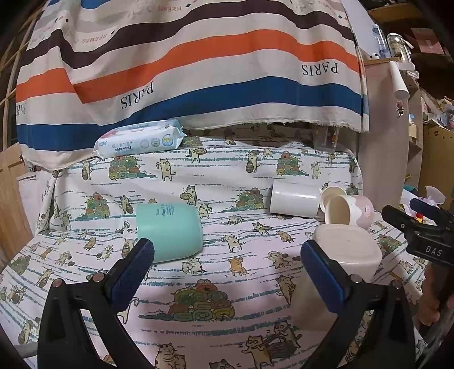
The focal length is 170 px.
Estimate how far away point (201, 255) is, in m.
0.266
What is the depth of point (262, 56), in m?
0.314
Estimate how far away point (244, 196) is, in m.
0.432
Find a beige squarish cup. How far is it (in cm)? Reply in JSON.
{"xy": [348, 251], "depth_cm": 10.9}
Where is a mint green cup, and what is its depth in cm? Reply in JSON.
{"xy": [170, 231], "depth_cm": 21.6}
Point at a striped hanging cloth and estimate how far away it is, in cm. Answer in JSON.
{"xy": [184, 64], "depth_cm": 34.1}
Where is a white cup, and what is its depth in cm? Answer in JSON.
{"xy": [294, 199], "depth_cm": 36.4}
